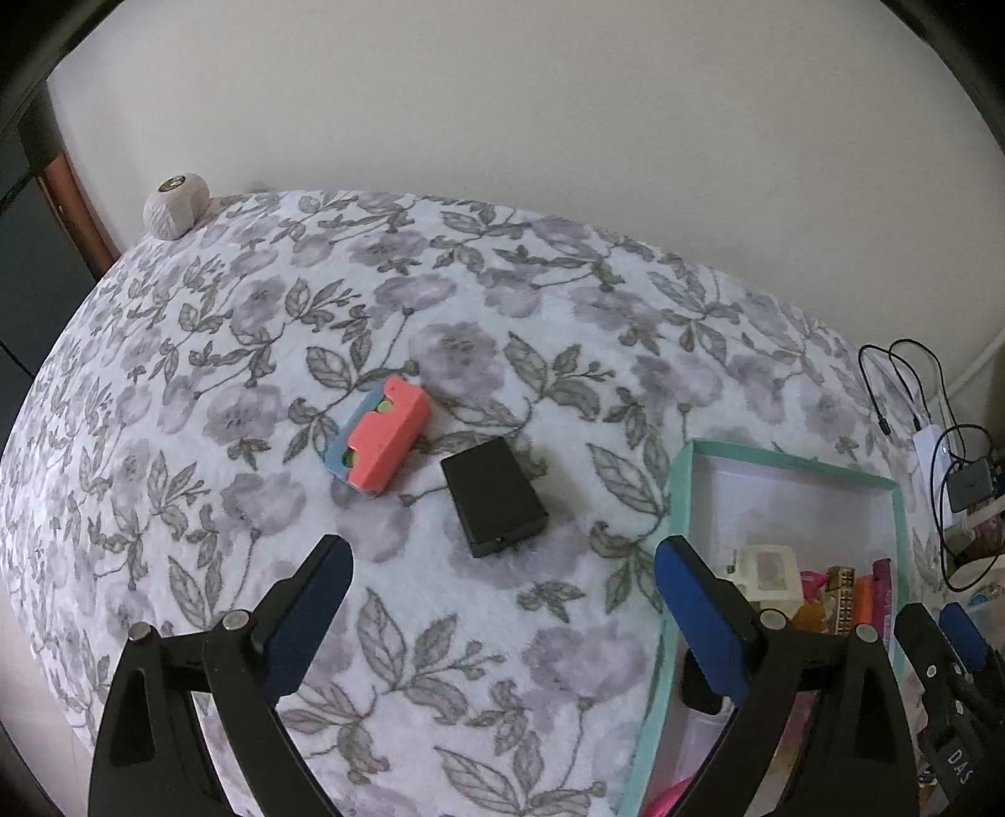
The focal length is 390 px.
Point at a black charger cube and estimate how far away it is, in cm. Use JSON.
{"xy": [497, 503], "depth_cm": 18.9}
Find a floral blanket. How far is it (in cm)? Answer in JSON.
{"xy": [518, 631], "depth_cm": 18.5}
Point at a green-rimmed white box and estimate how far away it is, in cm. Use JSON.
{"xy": [734, 494], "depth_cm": 21.7}
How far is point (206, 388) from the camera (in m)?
0.251
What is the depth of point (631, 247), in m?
0.329
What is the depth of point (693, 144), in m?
0.252
